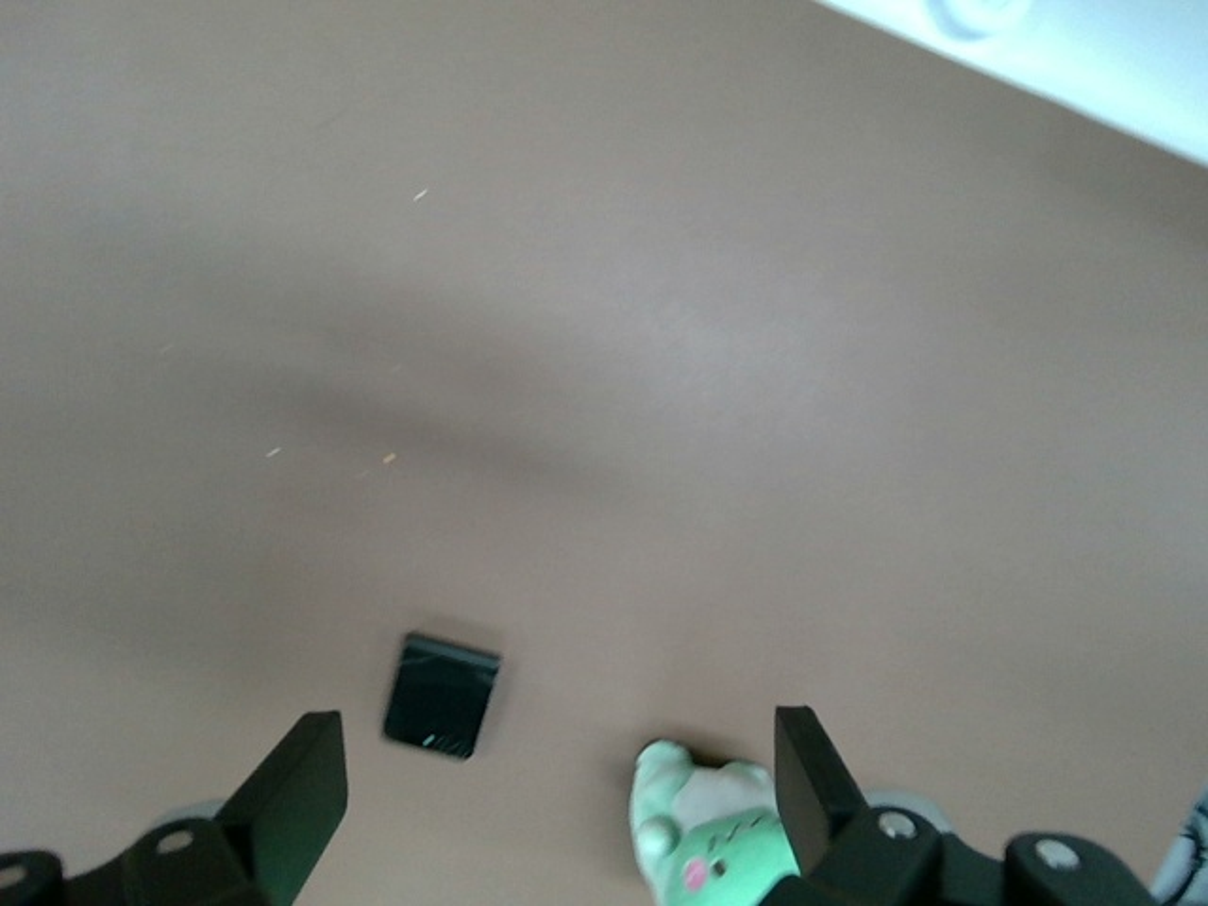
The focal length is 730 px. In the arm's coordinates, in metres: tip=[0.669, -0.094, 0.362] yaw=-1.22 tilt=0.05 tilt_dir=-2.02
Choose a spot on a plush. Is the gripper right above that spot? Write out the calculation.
Plush: at (716, 842)
Going straight down, the gripper lands at: (572, 464)
Offset right in the image ≈ 0.082 m
Offset up in the image ≈ -0.207 m
Image right, in the arm's axes = (cos(yaw), sin(yaw)) = (cos(-1.22), sin(-1.22)) = (0.344, -0.939)
Image up, in the arm's axes = (-sin(yaw), cos(yaw)) = (0.939, 0.344)
Move = offset right × image right + offset up × image up = 0.082 × (0.344, -0.939) + (-0.207) × (0.939, 0.344) = (-0.166, -0.148) m
New position = tip + move = (0.669, -0.094) + (-0.166, -0.148) = (0.503, -0.242) m
Length of the move = √((-0.166)² + (-0.148)²) = 0.222 m
Lined up (within 0.02 m)? 0.222 ≥ 0.02, so no
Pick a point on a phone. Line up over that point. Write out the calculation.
Phone: at (442, 697)
Going straight down, the gripper lands at: (572, 464)
Offset right in the image ≈ -0.100 m
Offset up in the image ≈ -0.174 m
Image right, in the arm's axes = (cos(yaw), sin(yaw)) = (cos(-1.22), sin(-1.22)) = (0.344, -0.939)
Image up, in the arm's axes = (-sin(yaw), cos(yaw)) = (0.939, 0.344)
Move = offset right × image right + offset up × image up = -0.100 × (0.344, -0.939) + (-0.174) × (0.939, 0.344) = (-0.198, 0.034) m
New position = tip + move = (0.669, -0.094) + (-0.198, 0.034) = (0.471, -0.060) m
Length of the move = √((-0.198)² + 0.034²) = 0.201 m
Lined up before the move (within 0.02 m)? 0.201 ≥ 0.02, so no
